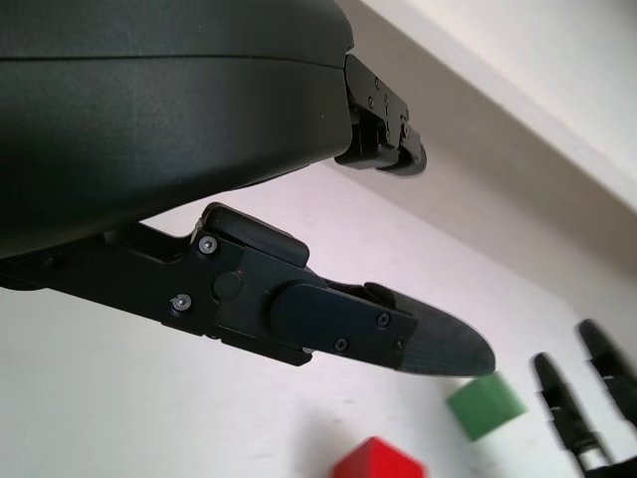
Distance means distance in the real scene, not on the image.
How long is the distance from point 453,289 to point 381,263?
0.400 feet

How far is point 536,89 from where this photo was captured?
19.06 inches

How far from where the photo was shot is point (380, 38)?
1.480 ft

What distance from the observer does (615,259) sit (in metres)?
0.642

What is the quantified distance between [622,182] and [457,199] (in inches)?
8.49

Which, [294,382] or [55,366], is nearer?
[55,366]

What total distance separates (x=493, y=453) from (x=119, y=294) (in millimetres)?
402

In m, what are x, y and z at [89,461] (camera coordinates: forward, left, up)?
(0.197, 0.116, -0.115)

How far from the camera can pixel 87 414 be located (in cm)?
21.2

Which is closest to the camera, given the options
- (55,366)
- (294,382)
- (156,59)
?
(156,59)

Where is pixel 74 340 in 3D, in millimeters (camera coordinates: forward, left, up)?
(237, 149, -64)

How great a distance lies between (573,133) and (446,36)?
215 mm

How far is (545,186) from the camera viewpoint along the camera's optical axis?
1.850 feet

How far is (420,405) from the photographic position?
1.128ft

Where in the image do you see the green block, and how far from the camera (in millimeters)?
(485,406), 344 millimeters

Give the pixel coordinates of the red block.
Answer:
[379, 462]

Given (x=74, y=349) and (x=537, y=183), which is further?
(x=537, y=183)

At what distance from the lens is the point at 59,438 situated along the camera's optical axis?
0.198 metres

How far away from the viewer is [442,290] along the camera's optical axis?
491mm
